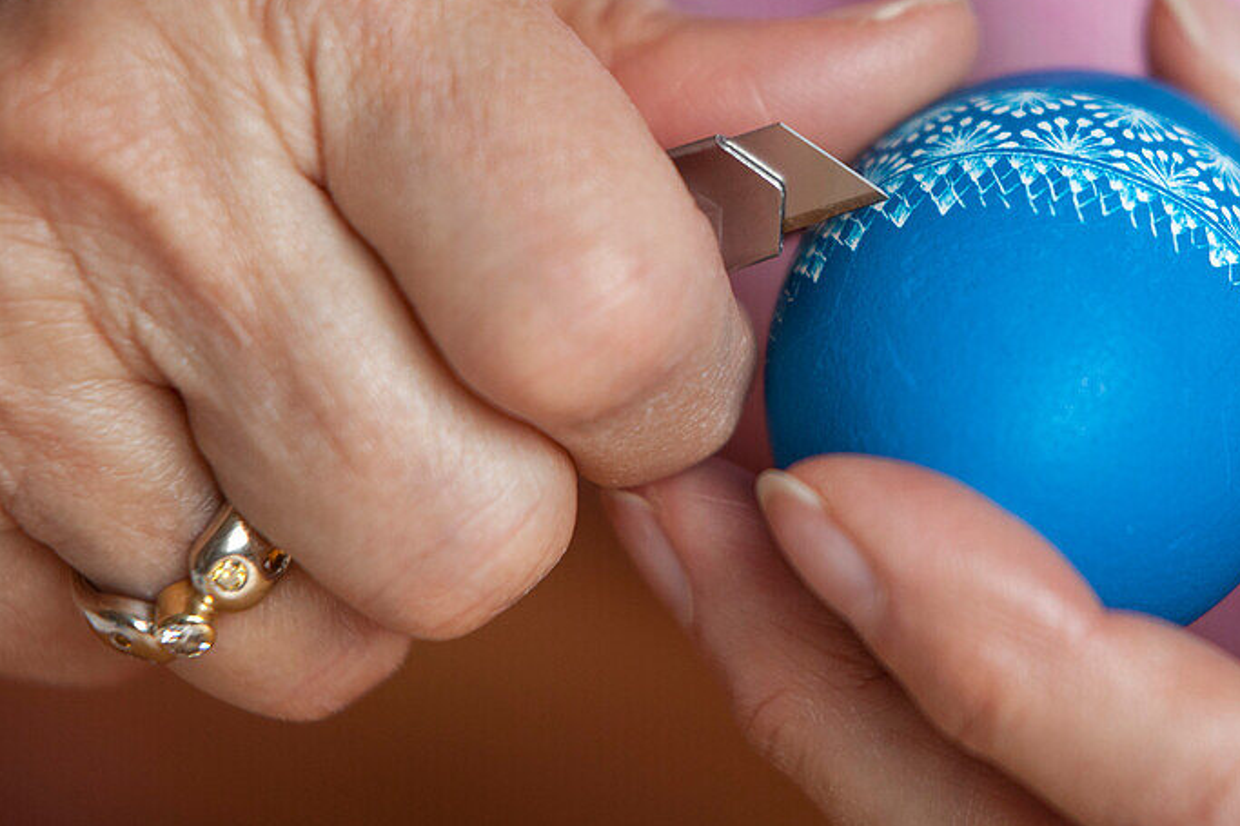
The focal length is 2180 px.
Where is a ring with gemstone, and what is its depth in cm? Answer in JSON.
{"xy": [187, 598], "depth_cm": 16.9}
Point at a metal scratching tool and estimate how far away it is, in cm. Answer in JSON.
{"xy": [767, 187], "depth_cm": 16.3}
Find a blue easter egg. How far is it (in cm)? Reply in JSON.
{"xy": [1072, 327], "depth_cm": 16.4}
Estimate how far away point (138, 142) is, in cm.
15.5
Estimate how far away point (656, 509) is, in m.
0.176
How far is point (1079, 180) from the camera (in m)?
0.170
